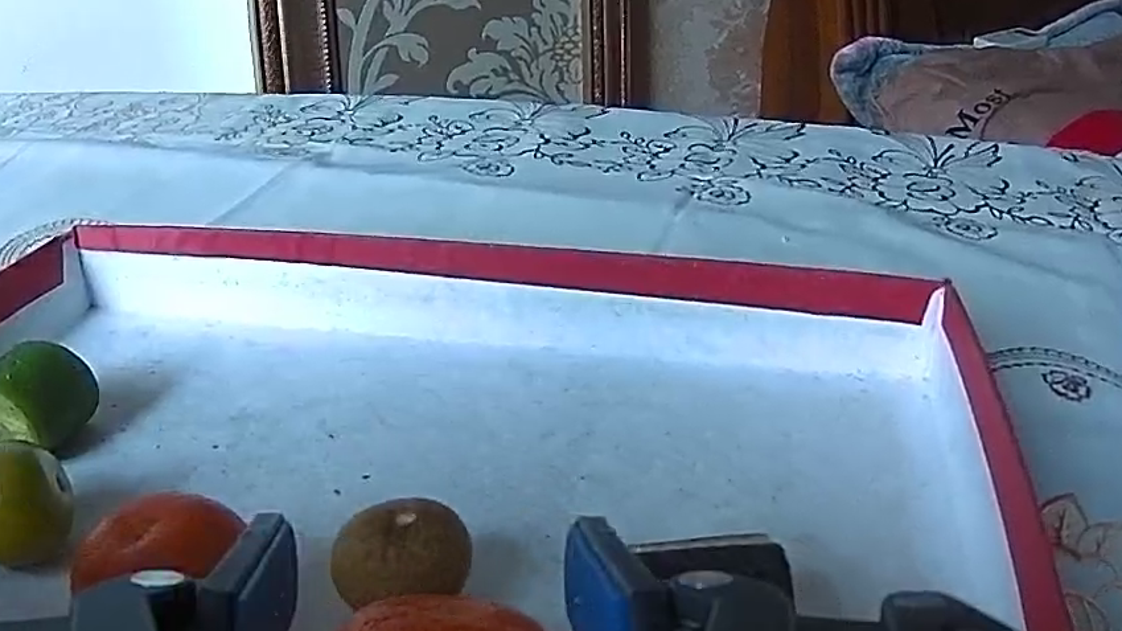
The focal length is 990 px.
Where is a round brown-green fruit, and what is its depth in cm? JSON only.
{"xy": [395, 546], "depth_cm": 20.4}
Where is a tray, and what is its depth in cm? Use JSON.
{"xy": [308, 380], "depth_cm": 31.8}
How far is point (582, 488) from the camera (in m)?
0.26
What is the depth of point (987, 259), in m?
0.38
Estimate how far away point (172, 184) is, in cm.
51.5
